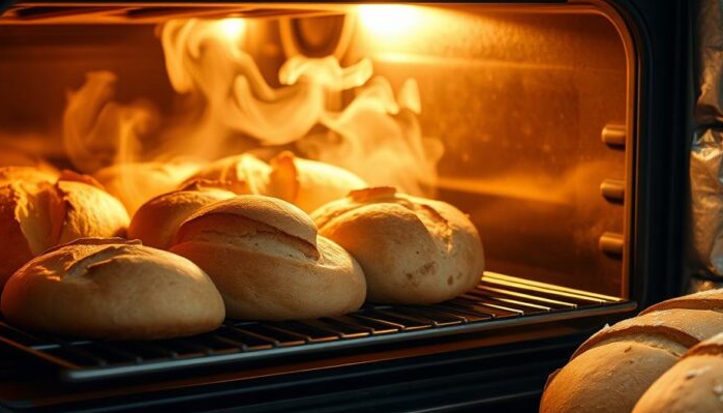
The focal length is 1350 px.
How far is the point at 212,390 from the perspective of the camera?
1.23 metres

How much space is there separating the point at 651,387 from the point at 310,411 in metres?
0.32

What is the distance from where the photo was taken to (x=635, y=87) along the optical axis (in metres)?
1.46

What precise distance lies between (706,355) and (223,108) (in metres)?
0.94

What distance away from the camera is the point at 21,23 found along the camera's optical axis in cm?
170

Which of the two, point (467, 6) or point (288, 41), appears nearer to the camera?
point (467, 6)

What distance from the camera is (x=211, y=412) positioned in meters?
1.23

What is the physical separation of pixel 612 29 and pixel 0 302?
2.41 ft

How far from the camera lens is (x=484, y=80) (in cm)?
173

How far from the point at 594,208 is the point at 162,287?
22.9 inches

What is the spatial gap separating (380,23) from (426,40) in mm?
99

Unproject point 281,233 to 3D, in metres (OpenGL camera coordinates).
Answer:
(-0.08, -0.03, -1.36)

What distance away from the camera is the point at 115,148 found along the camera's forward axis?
73.2 inches

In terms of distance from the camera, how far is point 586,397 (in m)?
1.20

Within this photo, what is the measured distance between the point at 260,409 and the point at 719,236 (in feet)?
1.87

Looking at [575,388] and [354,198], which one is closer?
[575,388]

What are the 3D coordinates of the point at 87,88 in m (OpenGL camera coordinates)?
(-0.37, 0.16, -1.82)

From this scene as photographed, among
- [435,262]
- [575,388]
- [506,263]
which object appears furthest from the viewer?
[506,263]

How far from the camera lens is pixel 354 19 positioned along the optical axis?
1897 millimetres

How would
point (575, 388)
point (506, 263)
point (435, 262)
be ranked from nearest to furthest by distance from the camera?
point (575, 388)
point (435, 262)
point (506, 263)

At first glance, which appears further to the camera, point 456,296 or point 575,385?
point 456,296

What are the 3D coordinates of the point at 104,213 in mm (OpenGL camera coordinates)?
(-295, -8, -1561)

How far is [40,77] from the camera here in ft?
5.83
